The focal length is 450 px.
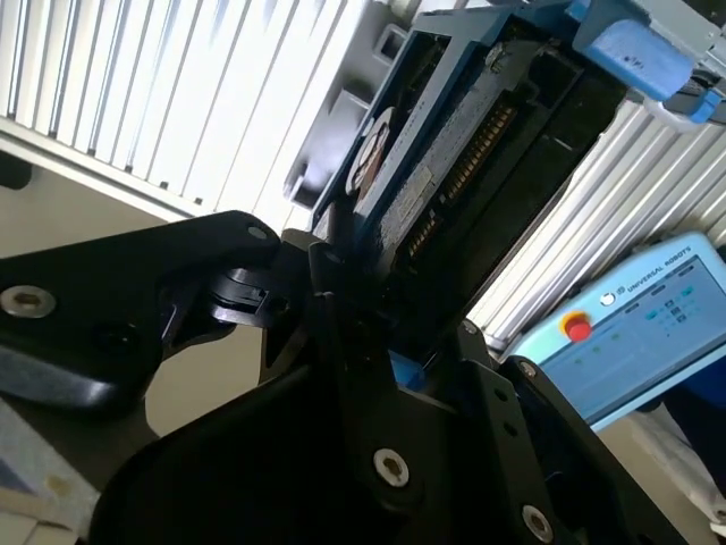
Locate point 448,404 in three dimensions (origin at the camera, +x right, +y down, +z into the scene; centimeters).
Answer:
(2.0, 3.1, 10.4)

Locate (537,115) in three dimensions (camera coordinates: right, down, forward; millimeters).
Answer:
(38, -33, 96)

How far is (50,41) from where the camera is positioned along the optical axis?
436mm

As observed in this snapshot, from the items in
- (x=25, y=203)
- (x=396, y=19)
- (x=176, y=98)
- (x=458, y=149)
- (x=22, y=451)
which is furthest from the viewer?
(x=25, y=203)

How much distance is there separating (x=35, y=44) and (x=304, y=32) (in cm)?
26.6

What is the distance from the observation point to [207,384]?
1.63m

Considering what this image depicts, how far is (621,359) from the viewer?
593 millimetres

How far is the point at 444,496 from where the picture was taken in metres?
0.07

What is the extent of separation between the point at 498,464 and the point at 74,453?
0.07m

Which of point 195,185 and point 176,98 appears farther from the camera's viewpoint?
point 195,185

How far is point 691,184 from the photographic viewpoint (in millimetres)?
506

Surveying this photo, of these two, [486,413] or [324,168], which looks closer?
[486,413]

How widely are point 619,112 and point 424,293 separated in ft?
1.53

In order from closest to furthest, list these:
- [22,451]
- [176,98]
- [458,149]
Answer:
[22,451], [458,149], [176,98]

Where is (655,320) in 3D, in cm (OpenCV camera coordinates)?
(37.1, 6.4, 56.1)

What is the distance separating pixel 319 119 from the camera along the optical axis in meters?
0.46

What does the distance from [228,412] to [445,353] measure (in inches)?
2.57

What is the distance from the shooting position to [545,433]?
106 millimetres

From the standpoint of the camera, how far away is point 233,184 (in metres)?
0.51

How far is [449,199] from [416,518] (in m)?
0.07

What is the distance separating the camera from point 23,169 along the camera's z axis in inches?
51.21

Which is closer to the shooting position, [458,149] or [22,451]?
[22,451]

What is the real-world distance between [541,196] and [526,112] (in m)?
0.02
